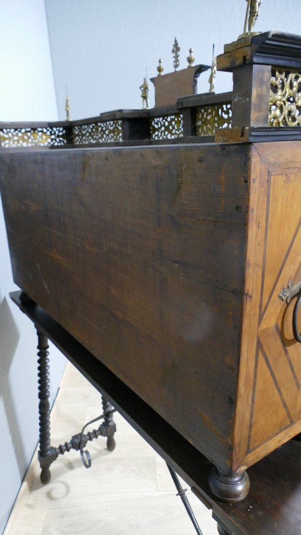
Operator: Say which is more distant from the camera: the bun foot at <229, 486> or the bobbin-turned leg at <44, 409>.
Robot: bobbin-turned leg
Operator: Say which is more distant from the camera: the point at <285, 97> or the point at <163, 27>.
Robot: point at <163, 27>
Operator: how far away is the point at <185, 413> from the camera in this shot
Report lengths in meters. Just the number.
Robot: 1.046
